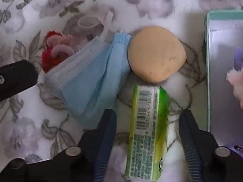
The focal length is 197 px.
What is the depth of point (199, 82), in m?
0.168
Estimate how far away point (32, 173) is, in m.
0.063
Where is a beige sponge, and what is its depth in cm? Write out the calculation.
Location: (157, 58)
Edges: (137, 30), (171, 76)
Size in the image = √((171 - 137)² + (76 - 30)²) = 57 px
True size ≈ 5.2 cm
Distance from the camera = focal length × true size / size in the image = 197 × 5.2 / 57 = 18.0 cm
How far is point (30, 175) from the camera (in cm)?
6.2
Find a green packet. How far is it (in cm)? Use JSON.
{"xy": [147, 135], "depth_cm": 11.8}
